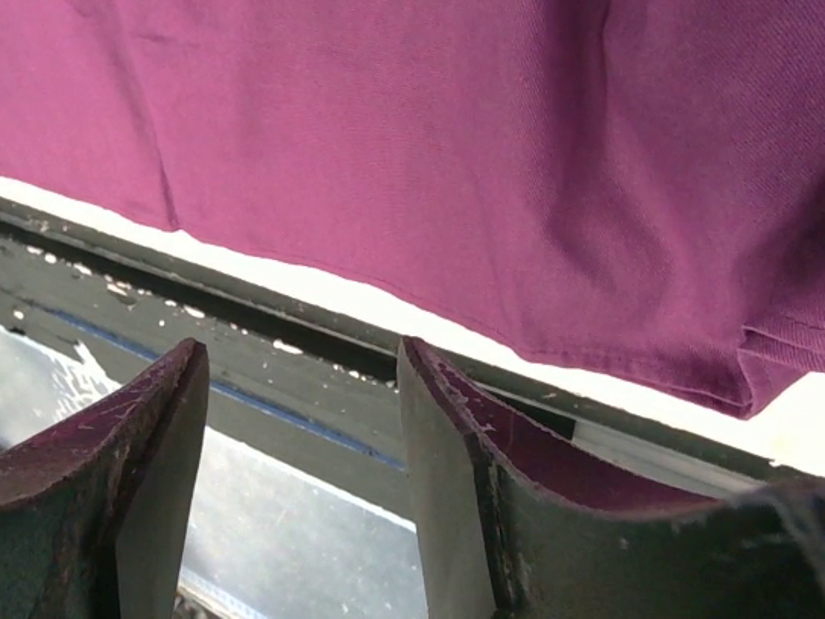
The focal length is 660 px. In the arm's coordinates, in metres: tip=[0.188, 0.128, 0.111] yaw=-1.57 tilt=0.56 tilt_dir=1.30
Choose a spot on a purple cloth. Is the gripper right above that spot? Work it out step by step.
Purple cloth: pixel (576, 110)
Spot straight below the gripper: (460, 153)
Offset right in the picture ~ 0.031 m
Offset up in the picture ~ 0.025 m
Picture right, in the arm's axes = (cos(yaw), sin(yaw)) = (cos(-1.57), sin(-1.57)) = (0.001, -1.000)
Picture up, in the arm's axes = (-sin(yaw), cos(yaw)) = (1.000, 0.001)
Move = offset right * picture right + offset up * picture up = 0.031 * (0.001, -1.000) + 0.025 * (1.000, 0.001) = (0.025, -0.031) m
Target = tip + move = (0.188, 0.128) + (0.025, -0.031) = (0.213, 0.097) m
Distance to move = sqrt(0.025**2 + (-0.031)**2) = 0.040 m
Lined up (within 0.02 m)? 0.040 >= 0.02, so no
